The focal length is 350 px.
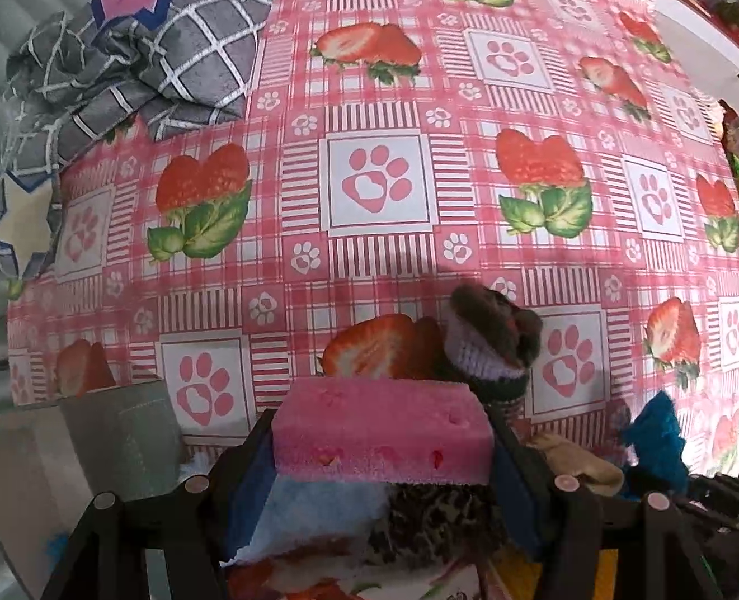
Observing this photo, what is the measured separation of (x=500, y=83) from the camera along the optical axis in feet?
0.729

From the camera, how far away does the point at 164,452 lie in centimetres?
16.8

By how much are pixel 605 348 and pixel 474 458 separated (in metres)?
0.175

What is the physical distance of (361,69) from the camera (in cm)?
22.3

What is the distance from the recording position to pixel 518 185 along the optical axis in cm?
21.2

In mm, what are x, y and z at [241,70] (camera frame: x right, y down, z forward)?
(-95, -171, 200)

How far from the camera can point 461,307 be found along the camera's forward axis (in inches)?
6.07

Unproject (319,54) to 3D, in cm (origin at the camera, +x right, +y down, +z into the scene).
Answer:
(-4.1, -20.0, 22.5)

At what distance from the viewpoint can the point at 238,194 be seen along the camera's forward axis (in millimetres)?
210

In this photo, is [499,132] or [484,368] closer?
[484,368]

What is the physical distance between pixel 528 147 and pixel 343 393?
216 mm

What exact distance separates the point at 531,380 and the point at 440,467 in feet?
0.443

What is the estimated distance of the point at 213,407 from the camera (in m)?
0.198

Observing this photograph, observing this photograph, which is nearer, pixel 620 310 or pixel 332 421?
pixel 332 421

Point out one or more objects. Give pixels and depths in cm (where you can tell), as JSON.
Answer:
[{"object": "grey checked blanket", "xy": [132, 53]}, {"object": "pink sponge", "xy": [381, 430], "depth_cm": 9.7}, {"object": "grey open bin", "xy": [54, 467]}, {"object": "strawberry tablecloth", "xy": [379, 182], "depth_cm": 21.1}, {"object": "leopard-print cloth", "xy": [440, 517], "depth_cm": 13.7}]

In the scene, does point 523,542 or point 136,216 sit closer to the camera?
point 523,542

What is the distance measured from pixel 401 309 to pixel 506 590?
0.170 m

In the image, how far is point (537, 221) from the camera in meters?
0.210
